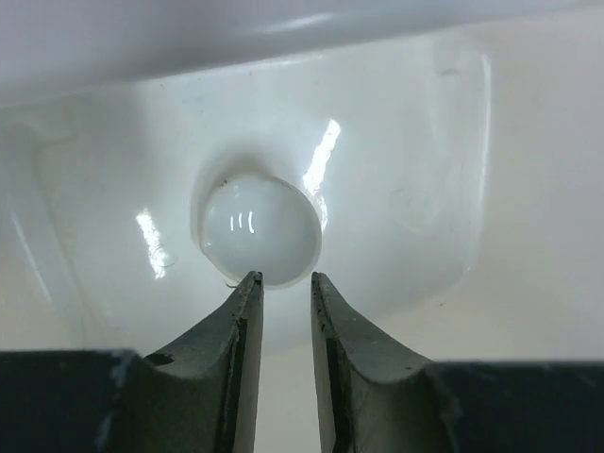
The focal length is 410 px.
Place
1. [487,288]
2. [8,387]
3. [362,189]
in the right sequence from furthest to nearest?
[487,288] > [362,189] > [8,387]

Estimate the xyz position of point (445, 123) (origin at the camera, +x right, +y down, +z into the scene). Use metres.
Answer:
(0.087, -0.063, 0.250)

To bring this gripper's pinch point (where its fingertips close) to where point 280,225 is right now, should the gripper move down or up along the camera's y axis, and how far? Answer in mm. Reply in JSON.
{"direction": "up", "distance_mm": 20}

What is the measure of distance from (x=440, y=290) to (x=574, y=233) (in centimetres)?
10.4

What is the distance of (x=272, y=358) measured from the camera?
281 millimetres

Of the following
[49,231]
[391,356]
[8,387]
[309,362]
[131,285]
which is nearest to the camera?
[8,387]

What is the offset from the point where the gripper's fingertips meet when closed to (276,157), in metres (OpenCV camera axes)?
(-0.008, -0.057, 0.073)

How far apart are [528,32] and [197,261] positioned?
213mm

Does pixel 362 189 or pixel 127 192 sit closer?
pixel 127 192

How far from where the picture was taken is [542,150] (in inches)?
9.09

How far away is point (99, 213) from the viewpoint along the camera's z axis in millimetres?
203

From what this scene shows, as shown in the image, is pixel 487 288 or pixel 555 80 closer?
pixel 555 80

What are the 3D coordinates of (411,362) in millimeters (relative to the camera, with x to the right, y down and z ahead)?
(19, 24, 73)

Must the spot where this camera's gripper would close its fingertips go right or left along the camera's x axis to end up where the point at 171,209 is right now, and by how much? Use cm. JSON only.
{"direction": "left", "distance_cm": 6.4}

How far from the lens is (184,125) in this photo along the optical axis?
0.199m

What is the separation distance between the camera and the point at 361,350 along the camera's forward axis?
0.078 metres

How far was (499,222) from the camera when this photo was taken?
0.954 feet

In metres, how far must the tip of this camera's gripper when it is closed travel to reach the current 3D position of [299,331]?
0.141

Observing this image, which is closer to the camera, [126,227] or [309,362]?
[126,227]

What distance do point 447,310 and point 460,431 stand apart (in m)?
0.310

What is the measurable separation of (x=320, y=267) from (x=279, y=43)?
134 millimetres

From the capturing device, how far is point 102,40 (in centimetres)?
17.3

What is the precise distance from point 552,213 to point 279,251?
0.160 metres

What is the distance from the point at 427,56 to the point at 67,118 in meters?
0.187

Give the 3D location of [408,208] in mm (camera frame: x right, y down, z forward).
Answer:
(69, -12, 268)

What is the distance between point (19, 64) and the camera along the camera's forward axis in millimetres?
166

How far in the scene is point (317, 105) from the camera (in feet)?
0.714
